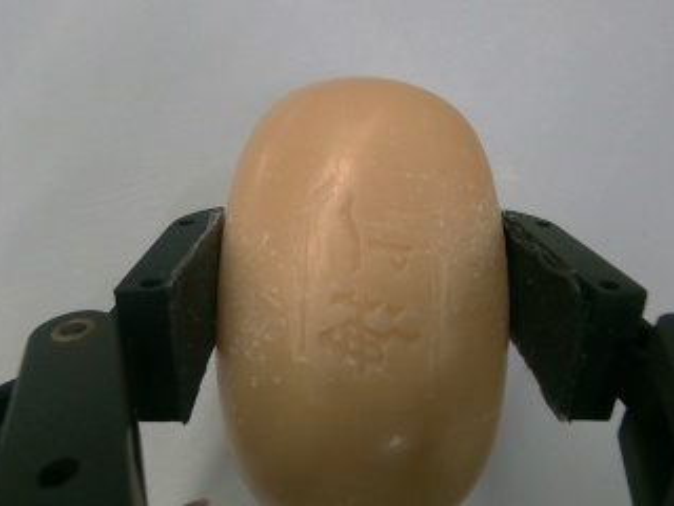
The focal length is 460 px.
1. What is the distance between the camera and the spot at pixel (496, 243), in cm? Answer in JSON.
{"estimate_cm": 9.4}
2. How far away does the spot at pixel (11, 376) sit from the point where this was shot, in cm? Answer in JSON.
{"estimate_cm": 12.8}
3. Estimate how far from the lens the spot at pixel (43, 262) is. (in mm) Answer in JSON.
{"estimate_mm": 134}
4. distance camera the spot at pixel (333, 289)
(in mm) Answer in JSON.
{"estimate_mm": 80}
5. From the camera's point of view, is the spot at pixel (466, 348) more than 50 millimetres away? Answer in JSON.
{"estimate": true}
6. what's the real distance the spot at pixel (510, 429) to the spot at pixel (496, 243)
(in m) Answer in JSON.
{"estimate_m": 0.065}
